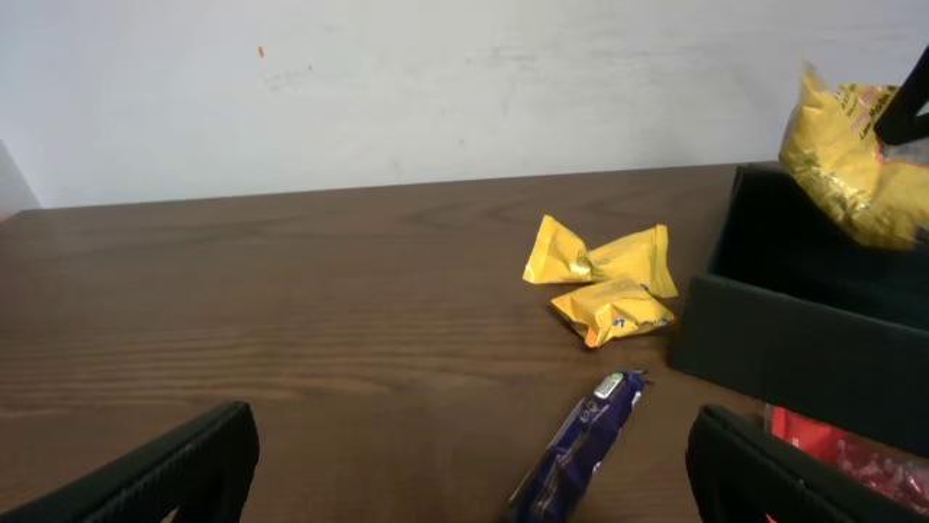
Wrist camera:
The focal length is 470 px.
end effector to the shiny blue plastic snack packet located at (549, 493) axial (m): 0.076
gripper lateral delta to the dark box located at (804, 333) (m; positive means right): +0.177
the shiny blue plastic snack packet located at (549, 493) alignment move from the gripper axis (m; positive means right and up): [+0.038, -0.117]
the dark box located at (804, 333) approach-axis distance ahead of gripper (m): 0.133
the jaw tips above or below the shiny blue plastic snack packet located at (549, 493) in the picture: above
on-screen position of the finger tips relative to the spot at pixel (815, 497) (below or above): above
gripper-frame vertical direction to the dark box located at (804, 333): down
